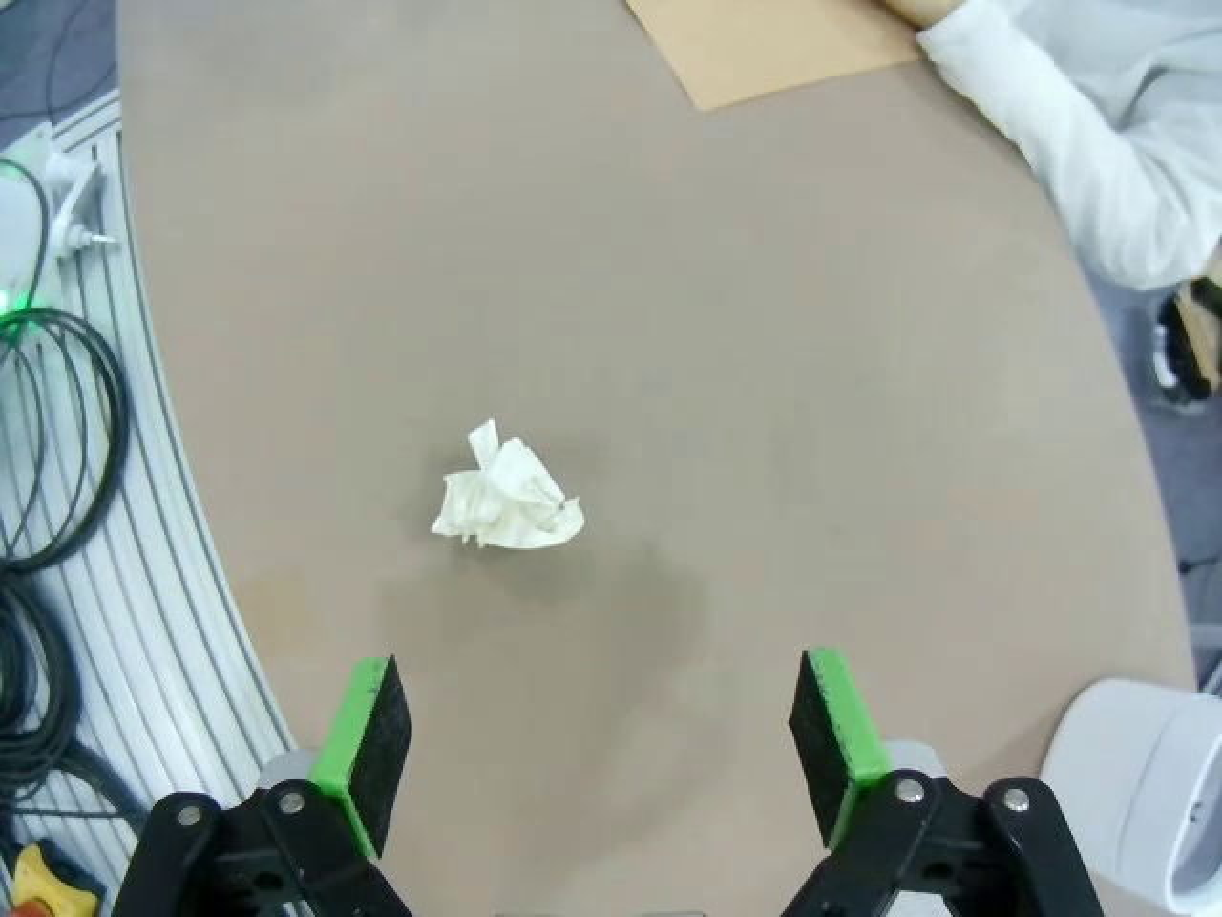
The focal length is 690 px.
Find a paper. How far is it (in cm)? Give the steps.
Pixel: (505, 491)
Endpoints: (449, 473), (581, 509)
Apparent size = √((581 - 449)² + (509 - 473)²) = 137 px
Actual size ≈ 6.8 cm
Distance from the camera = focal length × actual size / apparent size = 690 × 6.8 / 137 = 34.2 cm
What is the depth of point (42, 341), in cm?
44.8
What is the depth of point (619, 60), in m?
0.378
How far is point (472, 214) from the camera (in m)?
0.361
